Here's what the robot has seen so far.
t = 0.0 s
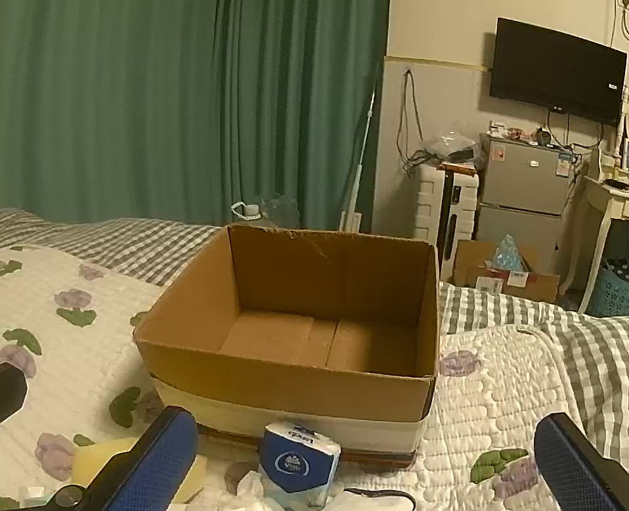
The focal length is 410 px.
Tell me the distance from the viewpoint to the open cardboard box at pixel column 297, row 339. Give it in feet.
1.4 feet
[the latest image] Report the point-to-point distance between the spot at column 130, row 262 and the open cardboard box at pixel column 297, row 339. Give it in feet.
0.9 feet
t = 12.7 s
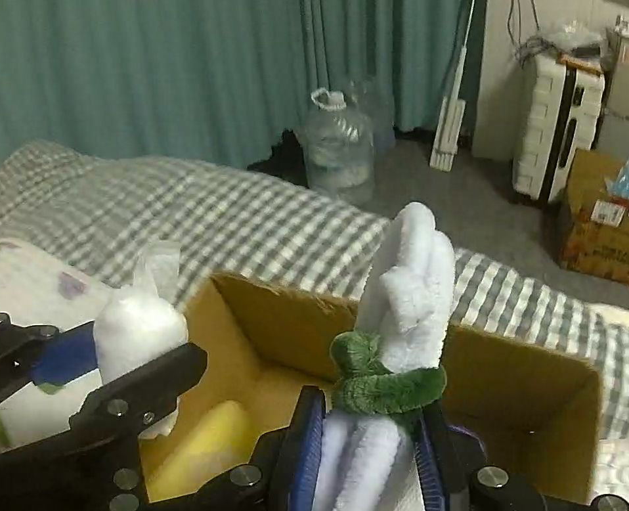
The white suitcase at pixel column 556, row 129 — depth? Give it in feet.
4.1 feet
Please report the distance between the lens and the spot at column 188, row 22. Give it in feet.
4.1 feet
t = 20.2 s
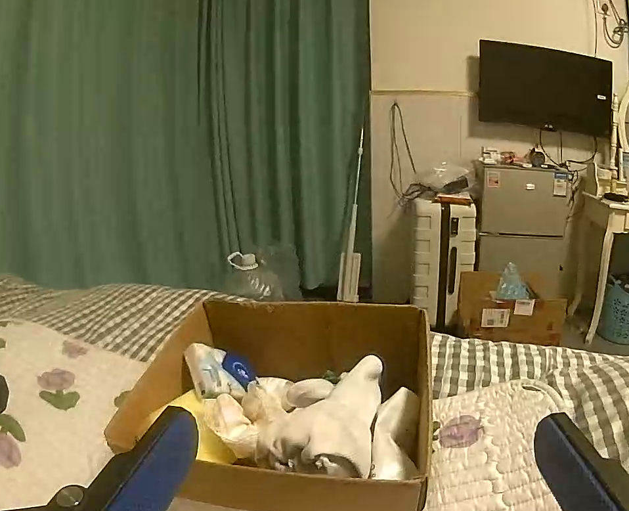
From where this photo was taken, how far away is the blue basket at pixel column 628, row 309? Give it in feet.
4.7 feet
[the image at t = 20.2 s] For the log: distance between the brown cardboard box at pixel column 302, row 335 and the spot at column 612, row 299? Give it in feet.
5.9 feet
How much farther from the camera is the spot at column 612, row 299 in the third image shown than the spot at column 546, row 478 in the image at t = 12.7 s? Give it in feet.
4.4 feet
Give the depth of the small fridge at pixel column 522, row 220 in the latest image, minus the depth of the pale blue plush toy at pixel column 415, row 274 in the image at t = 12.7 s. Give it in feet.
4.9 feet
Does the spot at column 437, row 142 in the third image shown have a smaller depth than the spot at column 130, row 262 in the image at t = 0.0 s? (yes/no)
no
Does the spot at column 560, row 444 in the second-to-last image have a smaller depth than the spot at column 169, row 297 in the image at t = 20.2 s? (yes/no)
yes
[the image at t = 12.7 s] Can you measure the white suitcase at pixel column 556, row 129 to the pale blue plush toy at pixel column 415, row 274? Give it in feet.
4.9 feet
